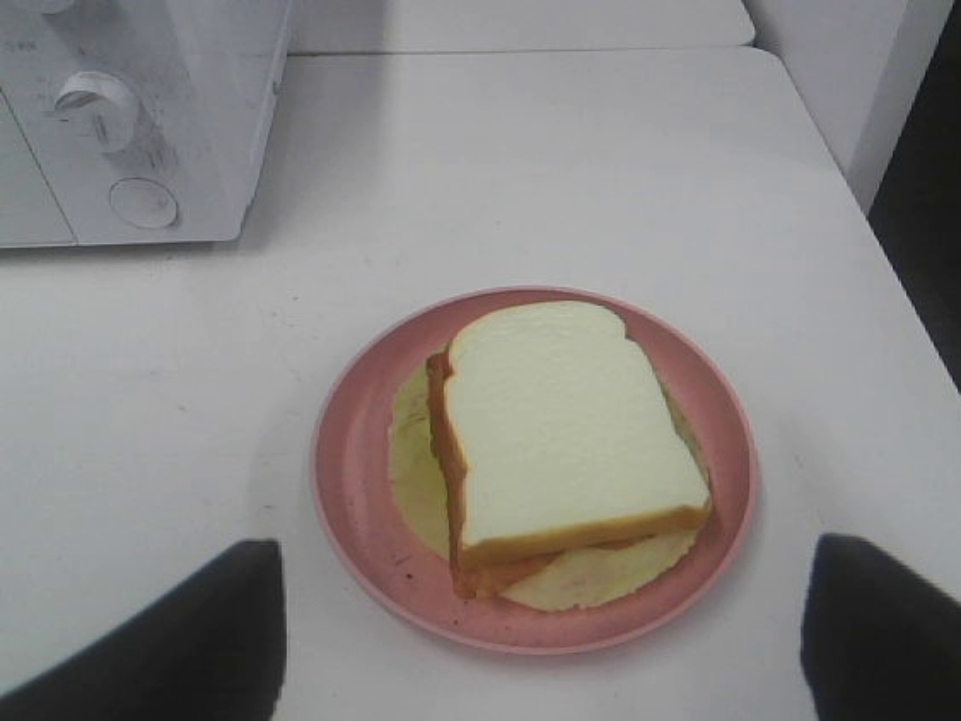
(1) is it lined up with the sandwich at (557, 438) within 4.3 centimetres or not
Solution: no
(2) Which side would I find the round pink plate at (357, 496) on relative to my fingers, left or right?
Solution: left
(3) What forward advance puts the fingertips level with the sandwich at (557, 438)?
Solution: around 9.3 inches
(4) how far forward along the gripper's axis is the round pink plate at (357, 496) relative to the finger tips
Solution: around 9.9 inches
